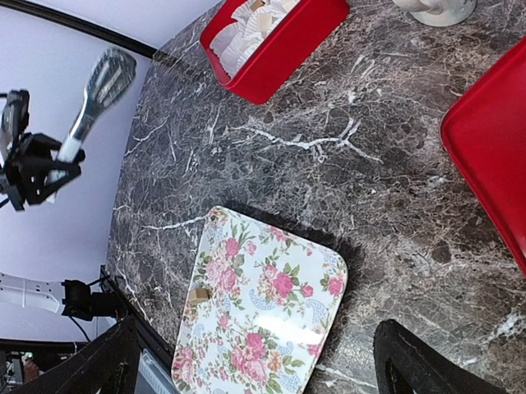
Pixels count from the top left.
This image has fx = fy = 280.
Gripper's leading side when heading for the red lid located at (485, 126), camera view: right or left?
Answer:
Right.
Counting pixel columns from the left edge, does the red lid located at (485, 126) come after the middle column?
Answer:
Yes.
